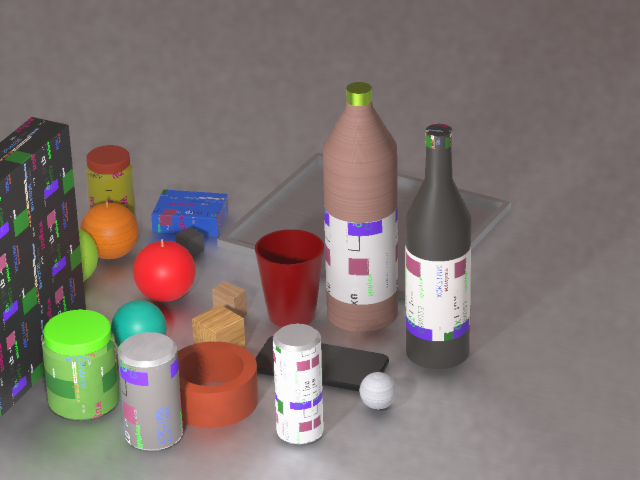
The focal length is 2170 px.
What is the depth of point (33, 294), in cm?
251.0
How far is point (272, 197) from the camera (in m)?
2.901
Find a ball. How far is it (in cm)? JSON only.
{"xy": [378, 390], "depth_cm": 247.1}
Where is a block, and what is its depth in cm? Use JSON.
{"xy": [219, 327], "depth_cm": 257.0}
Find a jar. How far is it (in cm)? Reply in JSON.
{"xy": [80, 365], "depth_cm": 244.7}
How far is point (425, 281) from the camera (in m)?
2.505
